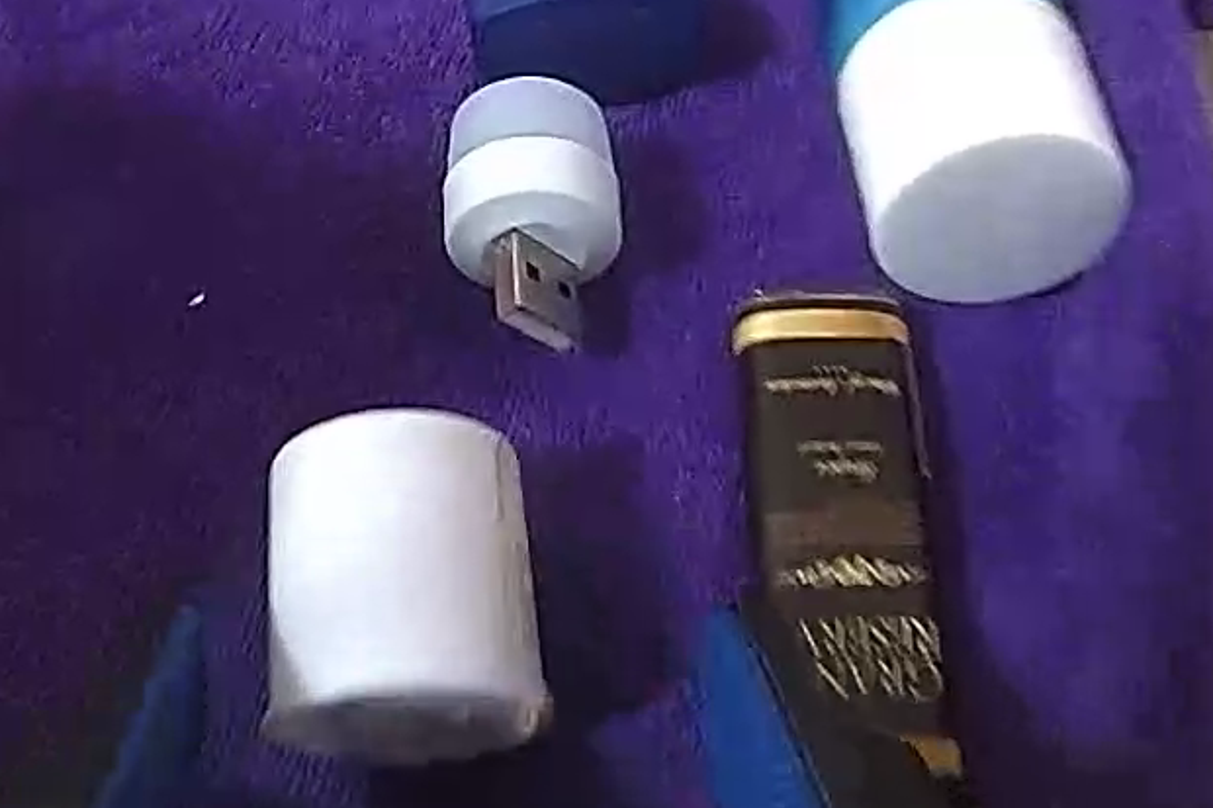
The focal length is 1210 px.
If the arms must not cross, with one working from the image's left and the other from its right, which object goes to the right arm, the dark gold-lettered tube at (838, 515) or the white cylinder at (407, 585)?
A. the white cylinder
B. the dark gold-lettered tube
B. the dark gold-lettered tube
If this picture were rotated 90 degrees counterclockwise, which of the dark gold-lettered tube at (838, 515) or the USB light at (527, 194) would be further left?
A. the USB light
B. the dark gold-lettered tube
A. the USB light
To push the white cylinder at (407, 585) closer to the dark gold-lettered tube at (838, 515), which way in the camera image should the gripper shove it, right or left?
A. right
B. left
A. right
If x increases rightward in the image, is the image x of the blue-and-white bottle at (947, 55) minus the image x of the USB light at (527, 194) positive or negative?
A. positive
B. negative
A. positive
